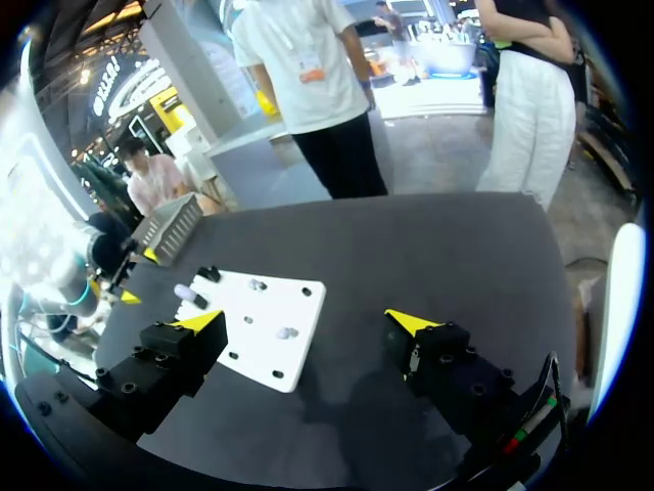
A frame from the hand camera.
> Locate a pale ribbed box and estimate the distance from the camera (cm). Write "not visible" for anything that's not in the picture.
column 170, row 225, 50.1 cm
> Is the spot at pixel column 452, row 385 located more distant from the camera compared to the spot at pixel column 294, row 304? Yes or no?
No.
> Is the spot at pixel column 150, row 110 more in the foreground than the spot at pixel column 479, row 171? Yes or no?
No.
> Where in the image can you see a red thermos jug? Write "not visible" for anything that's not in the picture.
not visible
